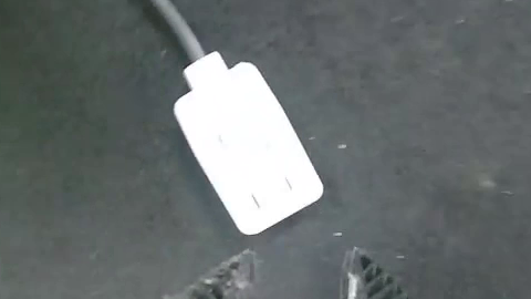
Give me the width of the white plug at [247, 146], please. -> Approximately 3 cm.
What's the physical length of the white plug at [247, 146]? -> Approximately 6 cm.
